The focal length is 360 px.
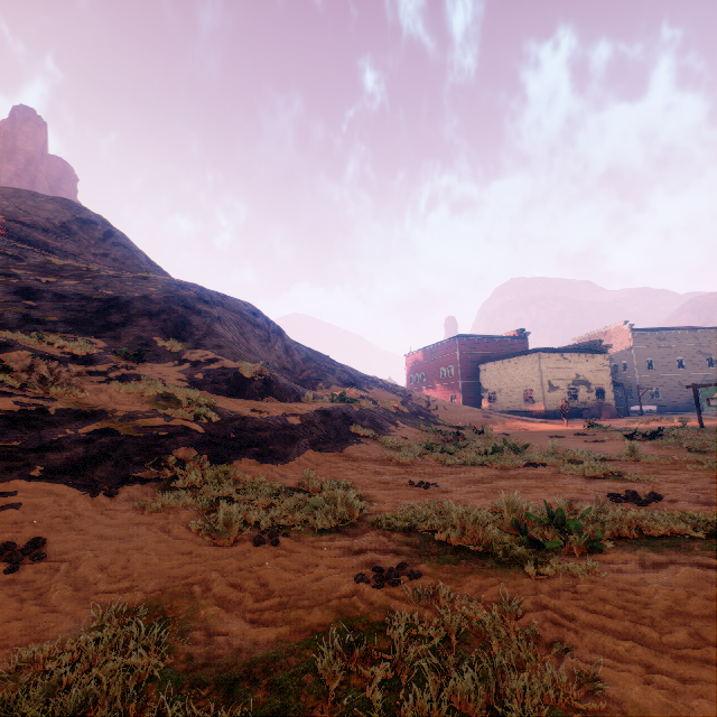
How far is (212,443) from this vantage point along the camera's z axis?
7.52 metres

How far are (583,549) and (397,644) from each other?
8.21ft

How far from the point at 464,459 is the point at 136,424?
7755 mm

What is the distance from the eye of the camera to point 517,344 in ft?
170

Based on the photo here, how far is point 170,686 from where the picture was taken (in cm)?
197

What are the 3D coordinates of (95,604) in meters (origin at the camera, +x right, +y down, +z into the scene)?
(-2.09, 1.96, 2.86)

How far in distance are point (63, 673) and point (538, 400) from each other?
4154 centimetres

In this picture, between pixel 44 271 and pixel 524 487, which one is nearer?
pixel 524 487

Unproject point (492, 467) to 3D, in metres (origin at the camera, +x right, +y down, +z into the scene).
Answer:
(3.26, 2.66, 8.73)

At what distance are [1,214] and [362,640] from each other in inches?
1334

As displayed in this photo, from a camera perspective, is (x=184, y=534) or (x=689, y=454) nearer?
(x=184, y=534)

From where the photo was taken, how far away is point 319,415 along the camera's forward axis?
1173 centimetres

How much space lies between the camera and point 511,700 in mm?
1726

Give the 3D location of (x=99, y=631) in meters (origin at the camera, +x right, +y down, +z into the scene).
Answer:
(-1.80, 1.89, 2.49)

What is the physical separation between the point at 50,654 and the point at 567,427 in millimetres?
26026

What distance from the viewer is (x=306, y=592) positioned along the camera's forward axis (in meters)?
3.02

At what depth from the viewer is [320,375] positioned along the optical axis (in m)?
26.7

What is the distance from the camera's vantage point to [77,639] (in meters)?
2.29

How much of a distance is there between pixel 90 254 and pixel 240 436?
2694 cm

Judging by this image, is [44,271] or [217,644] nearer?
[217,644]

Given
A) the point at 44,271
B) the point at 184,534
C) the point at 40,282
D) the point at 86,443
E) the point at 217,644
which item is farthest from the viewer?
the point at 44,271

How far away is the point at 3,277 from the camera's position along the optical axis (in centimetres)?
1462

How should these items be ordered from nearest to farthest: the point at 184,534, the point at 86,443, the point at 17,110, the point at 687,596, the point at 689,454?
the point at 687,596, the point at 184,534, the point at 86,443, the point at 689,454, the point at 17,110
